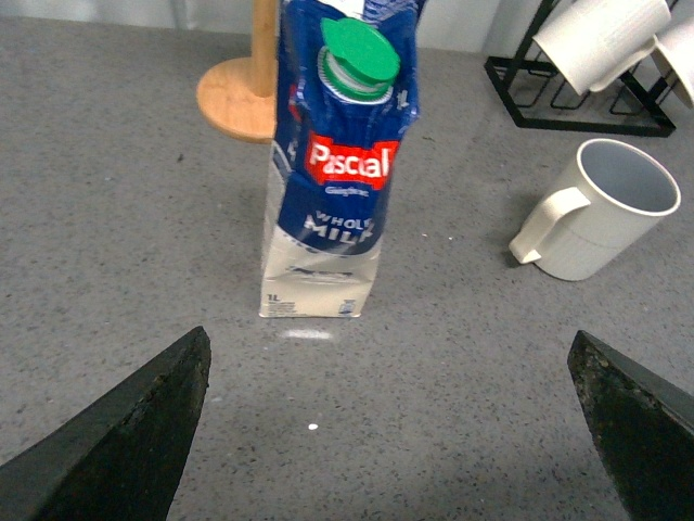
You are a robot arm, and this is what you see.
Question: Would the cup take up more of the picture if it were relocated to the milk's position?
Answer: yes

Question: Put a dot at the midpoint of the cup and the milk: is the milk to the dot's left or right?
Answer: left

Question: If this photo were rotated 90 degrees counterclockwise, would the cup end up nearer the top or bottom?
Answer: top

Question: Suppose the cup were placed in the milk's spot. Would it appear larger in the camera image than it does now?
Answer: yes

